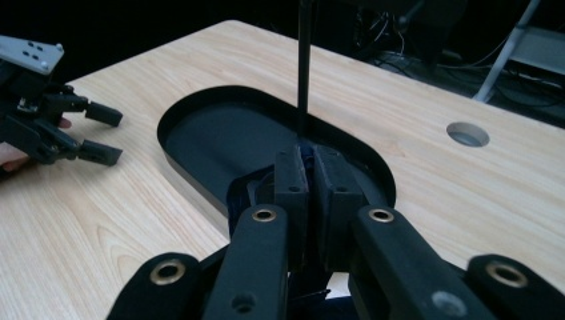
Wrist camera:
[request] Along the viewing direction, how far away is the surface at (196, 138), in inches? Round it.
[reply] 15 inches or so.
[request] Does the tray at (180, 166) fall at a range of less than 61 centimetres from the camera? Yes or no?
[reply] Yes
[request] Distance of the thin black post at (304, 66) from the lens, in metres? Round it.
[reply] 0.29 metres, roughly.
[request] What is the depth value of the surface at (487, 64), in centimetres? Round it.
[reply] Roughly 159 centimetres from the viewpoint.
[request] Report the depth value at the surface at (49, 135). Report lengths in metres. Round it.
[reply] I'd say 0.29 metres.
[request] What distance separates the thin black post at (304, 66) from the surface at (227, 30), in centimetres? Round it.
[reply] Looks like 41 centimetres.
